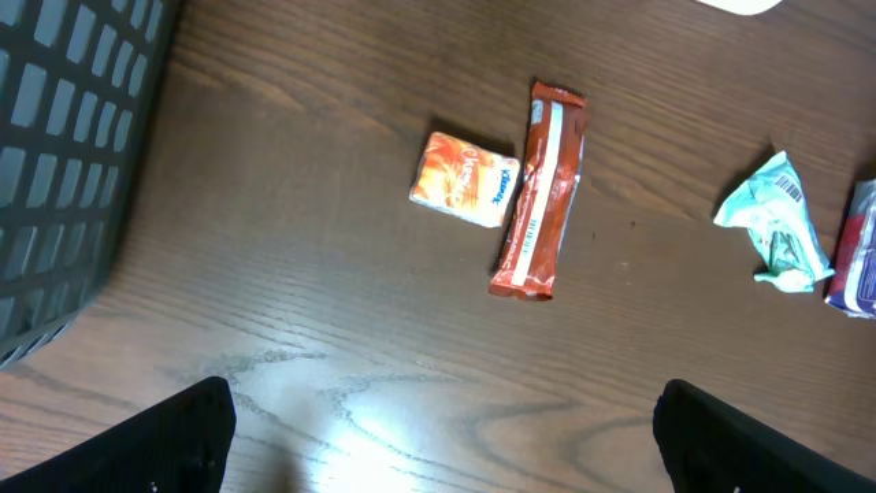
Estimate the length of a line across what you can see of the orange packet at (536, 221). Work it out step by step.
Actual span: about 17.1 cm
Opposite edges: (520, 297), (565, 91)
Apparent span = sqrt((565 - 520)^2 + (297 - 91)^2) = 211 px
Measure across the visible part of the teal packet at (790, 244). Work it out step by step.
Actual span: about 11.2 cm
Opposite edges: (745, 180), (816, 281)
Apparent span = sqrt((816 - 745)^2 + (281 - 180)^2) = 123 px
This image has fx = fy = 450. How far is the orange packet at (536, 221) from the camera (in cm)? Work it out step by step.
Depth = focal length * actual span / apparent span = 450 * 17.1 / 211 = 36.5 cm
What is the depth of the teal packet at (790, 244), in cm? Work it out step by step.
Depth = focal length * actual span / apparent span = 450 * 11.2 / 123 = 41.0 cm
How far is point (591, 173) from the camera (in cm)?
37.8
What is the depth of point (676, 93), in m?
0.385
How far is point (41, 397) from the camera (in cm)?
33.1
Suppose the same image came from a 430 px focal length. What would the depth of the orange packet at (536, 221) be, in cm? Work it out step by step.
Depth = focal length * actual span / apparent span = 430 * 17.1 / 211 = 34.8 cm
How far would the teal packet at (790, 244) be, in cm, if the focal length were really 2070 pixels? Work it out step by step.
Depth = focal length * actual span / apparent span = 2070 * 11.2 / 123 = 188.5 cm
